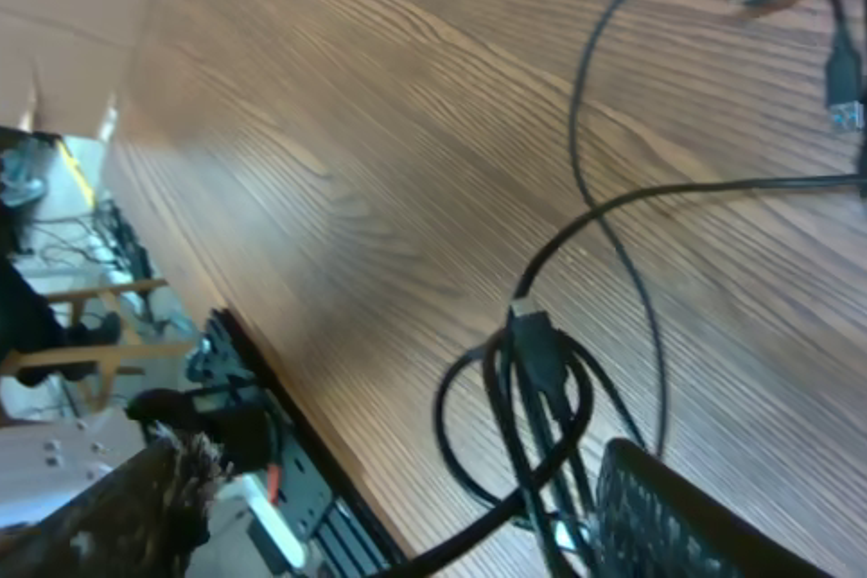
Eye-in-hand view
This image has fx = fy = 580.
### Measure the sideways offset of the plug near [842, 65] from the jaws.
right by 21.4 centimeters

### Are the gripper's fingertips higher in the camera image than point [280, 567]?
yes

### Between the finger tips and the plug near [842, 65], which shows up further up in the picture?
the plug near [842, 65]

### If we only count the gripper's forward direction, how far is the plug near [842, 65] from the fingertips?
22.8 centimeters

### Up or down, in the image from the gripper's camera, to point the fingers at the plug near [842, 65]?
up

